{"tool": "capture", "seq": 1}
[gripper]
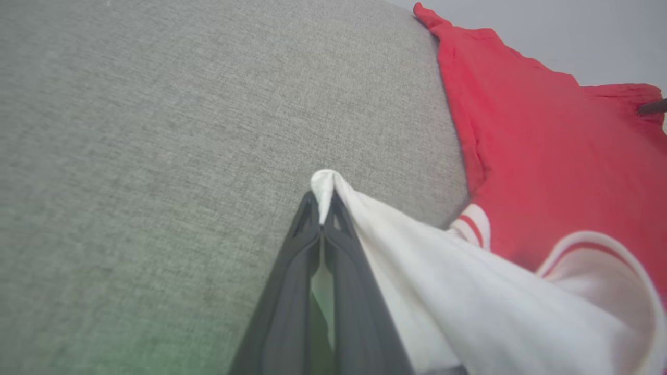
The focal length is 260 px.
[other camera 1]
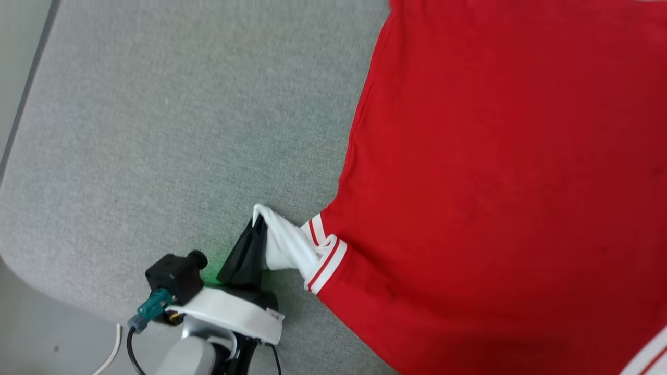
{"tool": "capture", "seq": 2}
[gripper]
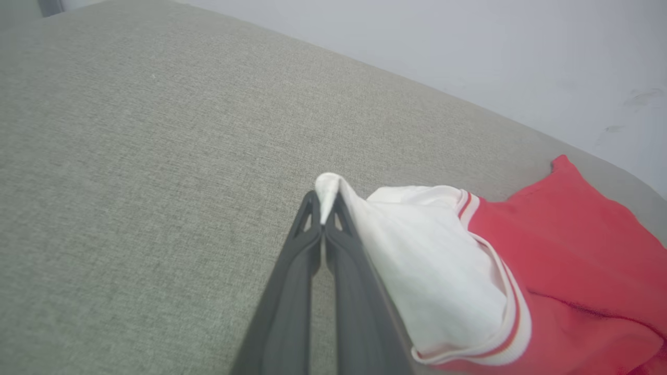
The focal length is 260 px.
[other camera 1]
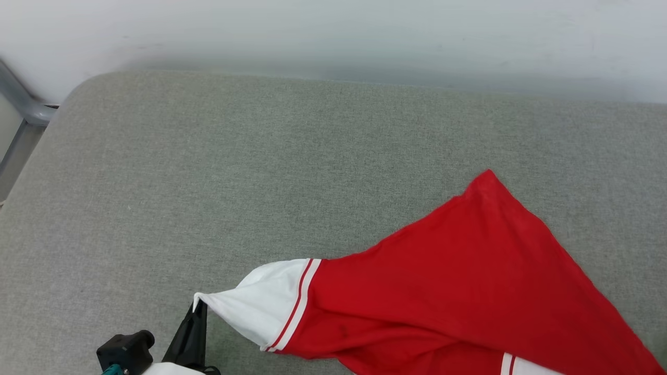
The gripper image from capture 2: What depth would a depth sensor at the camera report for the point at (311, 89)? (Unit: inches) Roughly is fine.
11
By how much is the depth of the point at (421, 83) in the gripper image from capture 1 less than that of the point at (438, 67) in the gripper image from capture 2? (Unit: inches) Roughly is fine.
17
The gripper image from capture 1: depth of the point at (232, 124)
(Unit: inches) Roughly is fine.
5
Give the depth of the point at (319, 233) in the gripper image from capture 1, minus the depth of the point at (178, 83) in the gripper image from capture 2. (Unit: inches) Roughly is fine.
-6
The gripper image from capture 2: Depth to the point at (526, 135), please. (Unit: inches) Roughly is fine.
16
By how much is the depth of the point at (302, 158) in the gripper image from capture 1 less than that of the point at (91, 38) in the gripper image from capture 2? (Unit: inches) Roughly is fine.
5
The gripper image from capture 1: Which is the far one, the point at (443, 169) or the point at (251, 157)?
point at (443, 169)
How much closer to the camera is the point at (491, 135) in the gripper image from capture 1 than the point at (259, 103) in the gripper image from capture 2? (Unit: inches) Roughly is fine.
3
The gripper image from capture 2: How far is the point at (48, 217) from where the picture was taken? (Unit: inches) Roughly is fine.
5
